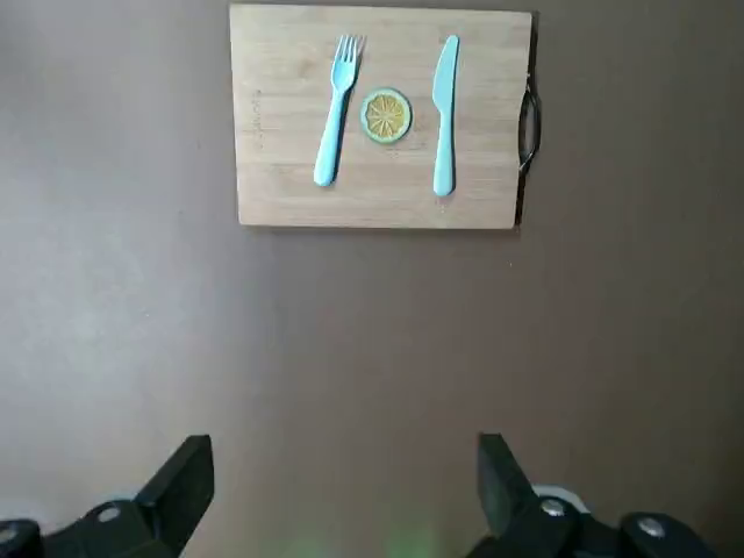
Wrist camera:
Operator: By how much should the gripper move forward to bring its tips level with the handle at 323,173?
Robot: About 0.393 m.
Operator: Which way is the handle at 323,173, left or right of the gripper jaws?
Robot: Left.
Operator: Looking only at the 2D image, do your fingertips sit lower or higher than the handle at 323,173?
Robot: Lower.
